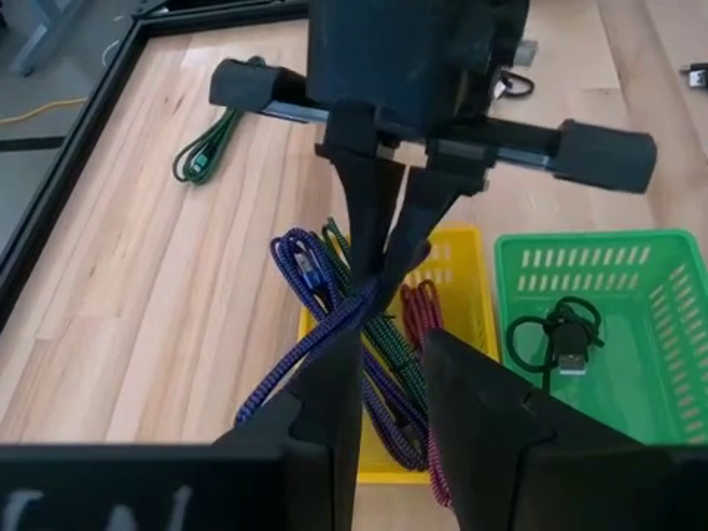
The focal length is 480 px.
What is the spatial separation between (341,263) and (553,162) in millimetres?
146

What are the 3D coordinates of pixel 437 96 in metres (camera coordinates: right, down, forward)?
(0.024, -0.049, 0.139)

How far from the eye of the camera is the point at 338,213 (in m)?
0.404

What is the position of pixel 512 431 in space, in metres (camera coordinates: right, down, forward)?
(0.021, 0.022, 0.063)

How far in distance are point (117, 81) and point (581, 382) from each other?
0.567 m

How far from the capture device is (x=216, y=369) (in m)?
0.346

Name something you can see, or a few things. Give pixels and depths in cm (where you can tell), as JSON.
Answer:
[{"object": "green basket", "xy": [673, 273], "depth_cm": 28.4}, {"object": "black USB cable", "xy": [558, 338]}]

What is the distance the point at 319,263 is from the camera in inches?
11.36

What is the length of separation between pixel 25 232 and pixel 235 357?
253 mm

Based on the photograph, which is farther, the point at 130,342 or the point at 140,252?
the point at 140,252

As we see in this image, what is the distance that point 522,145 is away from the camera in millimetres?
188

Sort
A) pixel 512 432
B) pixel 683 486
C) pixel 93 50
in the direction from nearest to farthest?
1. pixel 683 486
2. pixel 512 432
3. pixel 93 50

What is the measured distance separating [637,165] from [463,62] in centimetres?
7.9

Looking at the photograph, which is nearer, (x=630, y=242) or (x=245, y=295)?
(x=630, y=242)

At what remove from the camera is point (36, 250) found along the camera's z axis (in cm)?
43.7

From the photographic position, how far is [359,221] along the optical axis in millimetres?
214

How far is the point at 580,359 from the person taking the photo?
0.778 ft

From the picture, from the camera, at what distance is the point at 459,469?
0.271 ft
